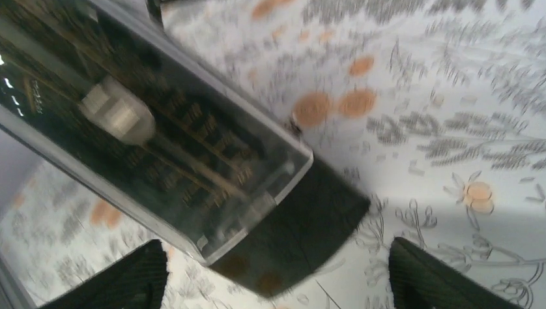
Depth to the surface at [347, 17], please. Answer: It's about 277 millimetres away.
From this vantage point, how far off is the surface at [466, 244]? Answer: Roughly 138 millimetres from the viewpoint.
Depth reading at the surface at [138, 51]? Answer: About 101 millimetres.
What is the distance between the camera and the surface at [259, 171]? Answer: About 129 millimetres from the camera.
